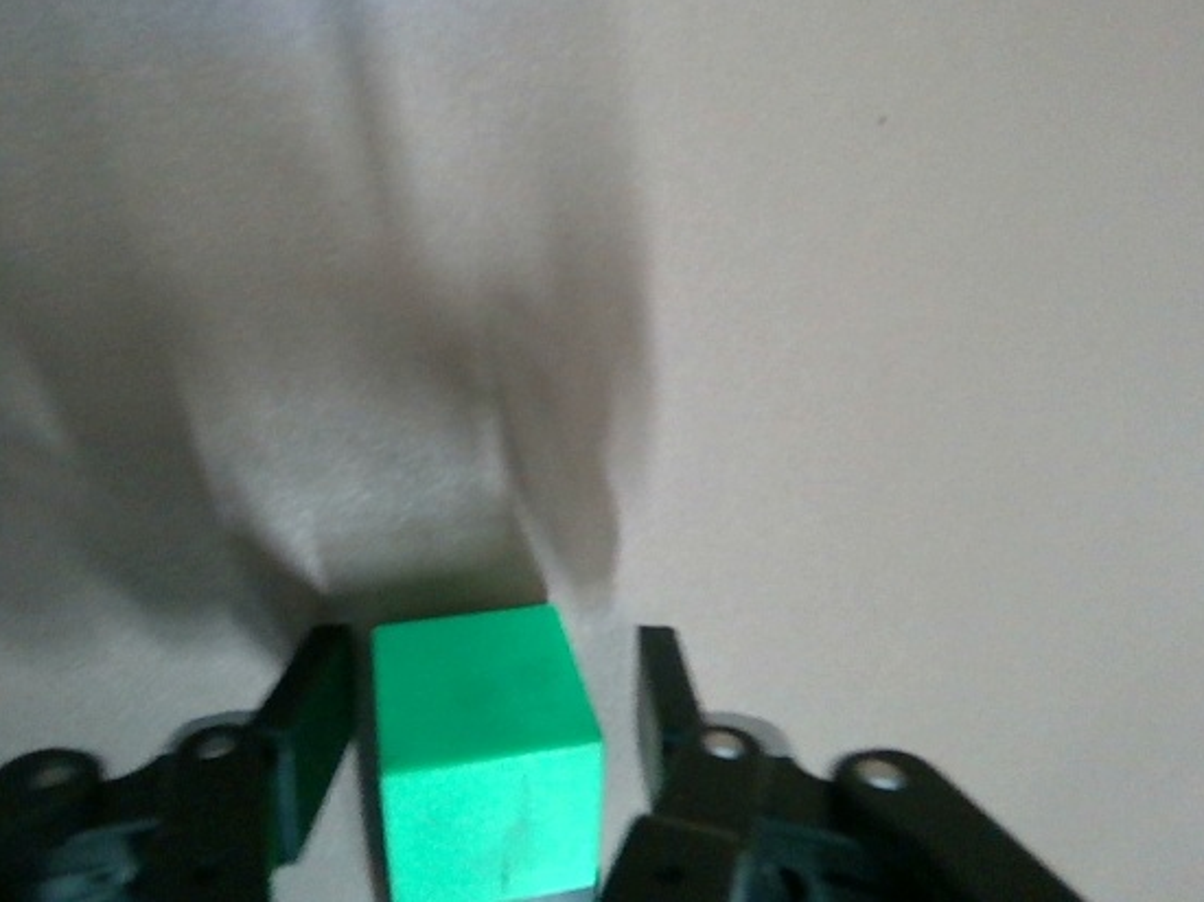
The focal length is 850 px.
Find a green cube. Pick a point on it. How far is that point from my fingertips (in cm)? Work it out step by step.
Where the fingertips would meet: pixel (494, 706), depth ≈ 16.4 cm
Green cube: pixel (484, 717), depth ≈ 13.0 cm
Forward = object depth - fingertip depth = 13.0 - 16.4 = -3.4 cm
Right of the fingertips ≈ 0.1 cm
Down from the fingertips ≈ -1.1 cm
Total distance = √(forward² + right² + down²) = √((-3.4)² + 0.1² + (-1.1)²) = 3.6 cm
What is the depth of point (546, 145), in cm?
12.9
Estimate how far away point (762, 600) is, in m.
0.175
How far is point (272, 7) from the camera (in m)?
0.112
